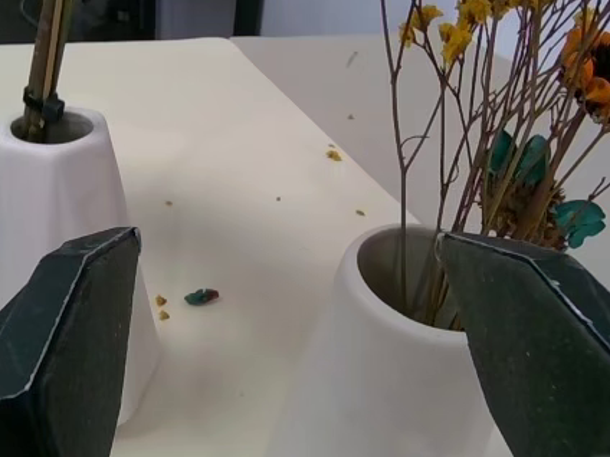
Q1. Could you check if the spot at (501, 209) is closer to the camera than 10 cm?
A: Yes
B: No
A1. B

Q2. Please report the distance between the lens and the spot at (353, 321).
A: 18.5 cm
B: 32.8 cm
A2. A

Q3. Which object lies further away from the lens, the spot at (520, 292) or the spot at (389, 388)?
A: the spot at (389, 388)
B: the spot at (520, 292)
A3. A

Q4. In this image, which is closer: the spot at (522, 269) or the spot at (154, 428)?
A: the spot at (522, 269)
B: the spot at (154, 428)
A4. A

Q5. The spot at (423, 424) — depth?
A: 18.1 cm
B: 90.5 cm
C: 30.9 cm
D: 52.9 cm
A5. A

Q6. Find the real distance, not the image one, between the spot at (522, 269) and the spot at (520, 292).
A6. 0.3 cm

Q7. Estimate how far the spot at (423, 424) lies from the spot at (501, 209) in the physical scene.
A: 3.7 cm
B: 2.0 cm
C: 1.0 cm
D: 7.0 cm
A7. D

